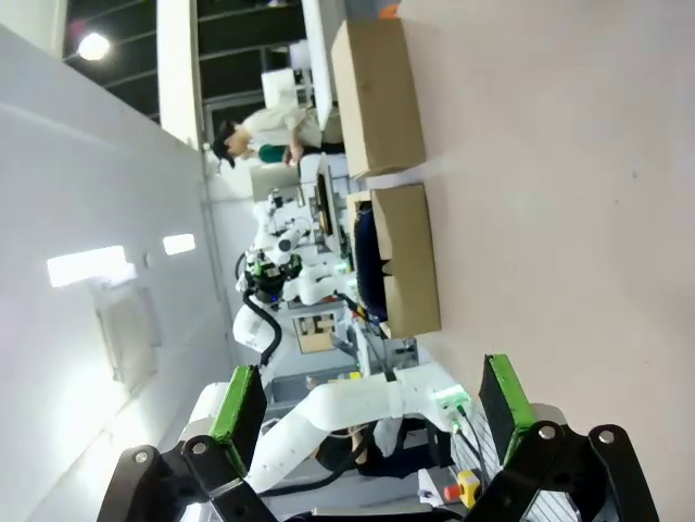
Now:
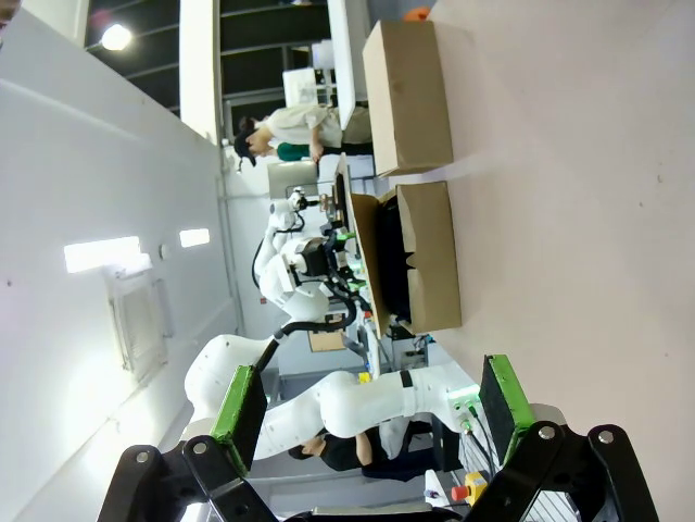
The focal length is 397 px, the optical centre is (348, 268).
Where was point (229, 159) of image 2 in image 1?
[211, 163]
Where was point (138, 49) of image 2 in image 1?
[116, 57]
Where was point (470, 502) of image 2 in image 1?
[464, 501]
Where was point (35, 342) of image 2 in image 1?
[24, 357]
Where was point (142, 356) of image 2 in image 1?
[132, 366]
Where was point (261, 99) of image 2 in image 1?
[240, 102]
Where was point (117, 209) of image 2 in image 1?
[100, 219]
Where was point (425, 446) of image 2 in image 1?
[419, 442]
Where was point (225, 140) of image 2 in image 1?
[206, 145]
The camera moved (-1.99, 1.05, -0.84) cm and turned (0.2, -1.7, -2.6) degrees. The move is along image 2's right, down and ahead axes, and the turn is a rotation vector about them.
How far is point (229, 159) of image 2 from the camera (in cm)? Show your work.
Match in image 1: (211, 163)
Lens distortion: too large to triangulate
Estimated depth ≈ 565.6 cm
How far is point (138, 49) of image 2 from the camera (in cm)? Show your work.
Match in image 1: (116, 57)
Lens distortion: too large to triangulate
Estimated depth ≈ 442.5 cm
